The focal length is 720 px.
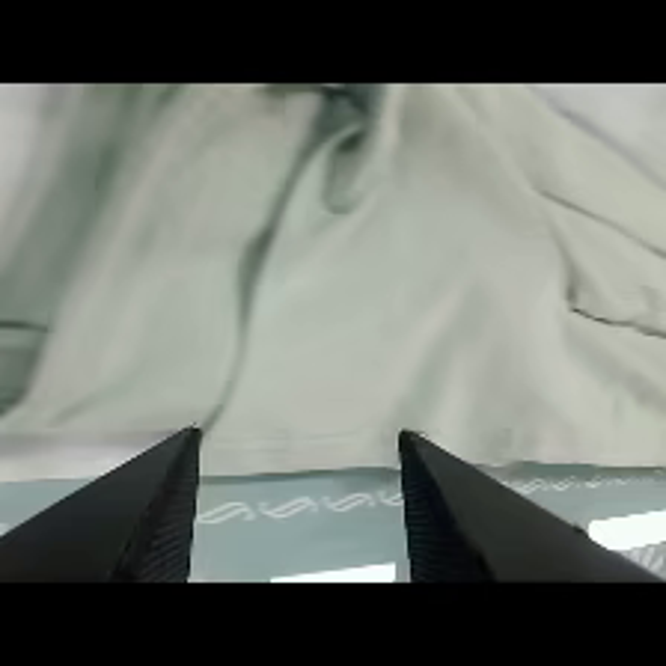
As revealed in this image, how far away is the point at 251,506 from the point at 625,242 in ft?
0.86

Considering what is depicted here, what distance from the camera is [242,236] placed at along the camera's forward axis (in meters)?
0.27

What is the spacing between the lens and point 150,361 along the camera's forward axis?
262mm

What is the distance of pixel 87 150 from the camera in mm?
230

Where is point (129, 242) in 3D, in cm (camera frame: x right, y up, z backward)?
(-6.2, 3.5, -24.6)

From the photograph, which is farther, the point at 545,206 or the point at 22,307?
the point at 545,206

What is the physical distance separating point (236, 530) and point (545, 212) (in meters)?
0.22

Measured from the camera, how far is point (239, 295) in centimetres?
27.7

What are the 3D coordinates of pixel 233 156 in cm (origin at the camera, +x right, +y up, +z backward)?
(-2.8, 6.9, -26.0)

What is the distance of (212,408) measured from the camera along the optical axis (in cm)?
28.4

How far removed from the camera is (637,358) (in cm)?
45.3

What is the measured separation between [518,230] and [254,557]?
0.20 metres

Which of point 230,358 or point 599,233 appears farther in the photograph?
point 599,233

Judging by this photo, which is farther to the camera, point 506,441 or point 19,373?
point 506,441

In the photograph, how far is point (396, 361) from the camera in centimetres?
33.5

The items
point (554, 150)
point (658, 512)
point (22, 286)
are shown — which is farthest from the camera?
point (658, 512)

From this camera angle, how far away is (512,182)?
34.3 cm

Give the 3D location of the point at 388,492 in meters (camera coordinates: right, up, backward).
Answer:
(0.039, -0.074, -0.356)

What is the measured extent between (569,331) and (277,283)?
0.654 ft

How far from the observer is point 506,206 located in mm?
346

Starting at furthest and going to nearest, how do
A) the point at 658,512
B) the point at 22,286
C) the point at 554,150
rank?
the point at 658,512 → the point at 554,150 → the point at 22,286

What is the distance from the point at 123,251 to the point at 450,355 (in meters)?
0.18

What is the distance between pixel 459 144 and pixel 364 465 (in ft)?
0.51
